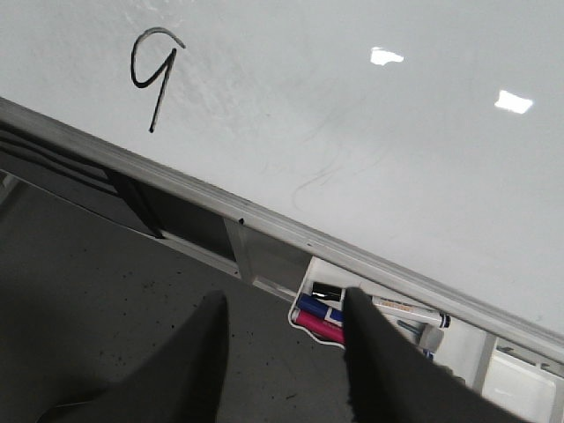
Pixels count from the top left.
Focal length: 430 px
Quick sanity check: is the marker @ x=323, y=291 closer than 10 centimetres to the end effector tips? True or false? False
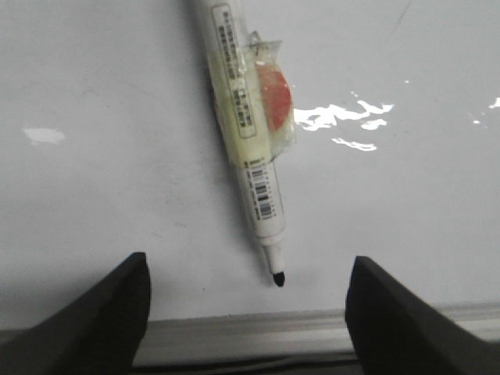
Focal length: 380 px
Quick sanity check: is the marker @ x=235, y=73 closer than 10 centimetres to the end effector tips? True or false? True
